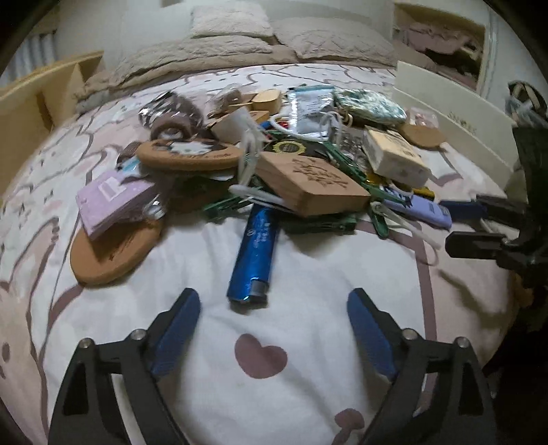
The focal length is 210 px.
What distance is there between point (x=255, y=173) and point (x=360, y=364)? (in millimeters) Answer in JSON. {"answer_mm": 139}
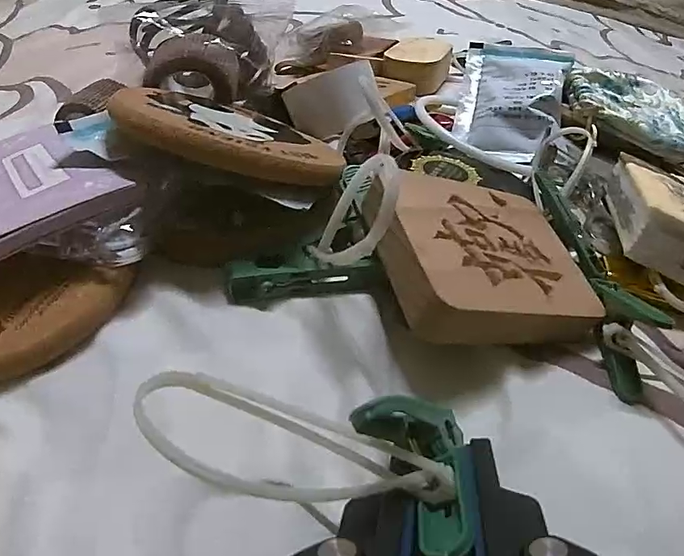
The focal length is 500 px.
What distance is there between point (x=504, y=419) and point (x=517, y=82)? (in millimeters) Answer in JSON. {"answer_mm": 215}
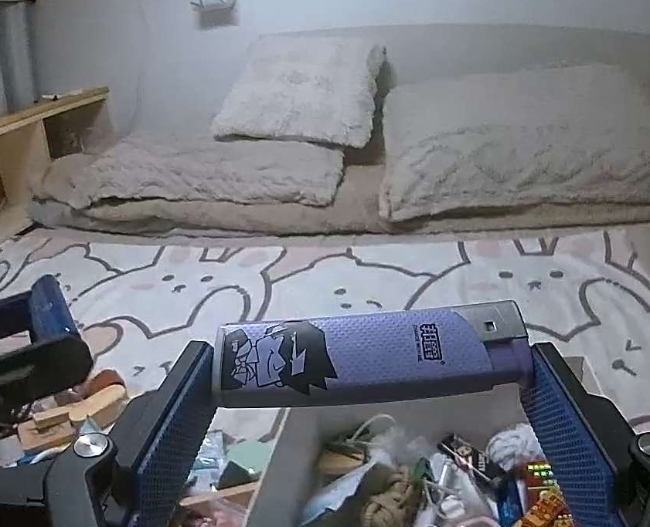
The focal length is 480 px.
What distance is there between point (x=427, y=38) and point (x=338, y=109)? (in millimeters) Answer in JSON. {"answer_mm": 367}
